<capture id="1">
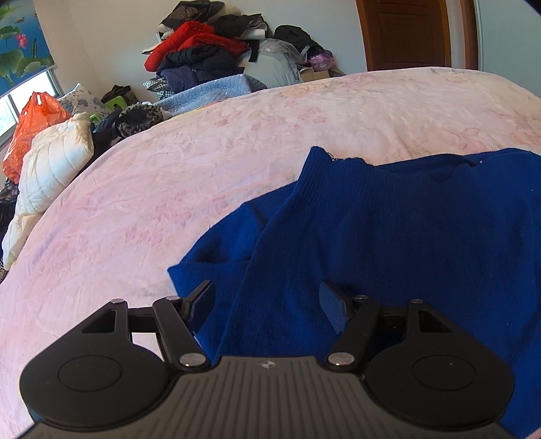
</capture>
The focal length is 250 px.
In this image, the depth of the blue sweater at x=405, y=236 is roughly 16.4 centimetres.
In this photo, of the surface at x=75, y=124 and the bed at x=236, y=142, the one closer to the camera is the bed at x=236, y=142.
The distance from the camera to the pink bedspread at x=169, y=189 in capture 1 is 32.1 centimetres.
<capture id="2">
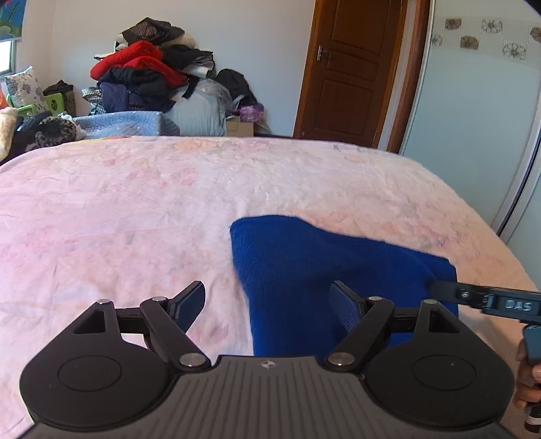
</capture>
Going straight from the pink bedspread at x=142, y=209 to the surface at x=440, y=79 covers 132.5 centimetres.
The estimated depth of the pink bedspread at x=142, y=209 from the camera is 31.6 centimetres.
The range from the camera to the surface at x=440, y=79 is 84.8 centimetres.
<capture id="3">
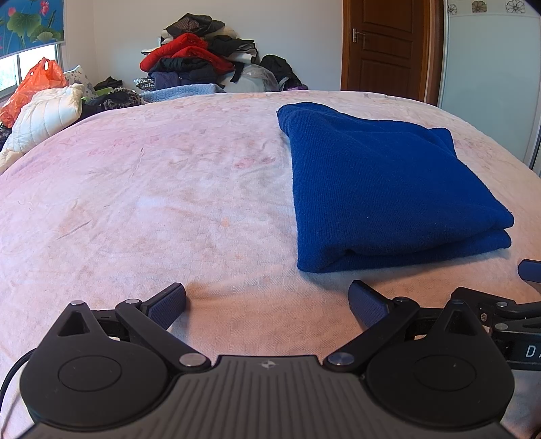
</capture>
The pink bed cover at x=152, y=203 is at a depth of 21.3 centimetres.
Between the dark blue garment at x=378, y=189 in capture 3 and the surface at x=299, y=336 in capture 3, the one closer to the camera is the surface at x=299, y=336 in capture 3.
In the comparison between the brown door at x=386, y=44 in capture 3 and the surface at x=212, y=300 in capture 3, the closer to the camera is the surface at x=212, y=300 in capture 3.
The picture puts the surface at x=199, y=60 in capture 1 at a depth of 129.0 centimetres.
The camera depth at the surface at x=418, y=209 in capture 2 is 41.7 centimetres.
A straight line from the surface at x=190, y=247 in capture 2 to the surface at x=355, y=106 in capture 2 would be 243.6 centimetres long.
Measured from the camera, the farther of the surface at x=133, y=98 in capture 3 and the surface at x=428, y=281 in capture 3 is the surface at x=133, y=98 in capture 3.
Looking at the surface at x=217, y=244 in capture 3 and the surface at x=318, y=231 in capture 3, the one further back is the surface at x=217, y=244 in capture 3.
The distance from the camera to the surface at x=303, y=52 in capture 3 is 195.4 centimetres.
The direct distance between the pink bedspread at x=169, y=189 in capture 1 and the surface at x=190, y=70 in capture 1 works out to 138.5 centimetres.
